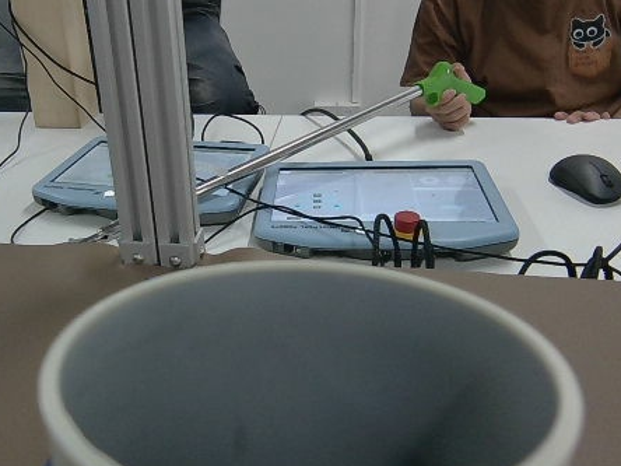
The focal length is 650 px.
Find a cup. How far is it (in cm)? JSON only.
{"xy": [266, 405], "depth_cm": 15.1}
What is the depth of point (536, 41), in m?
1.28
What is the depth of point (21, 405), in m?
0.41
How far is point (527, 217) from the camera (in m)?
0.81
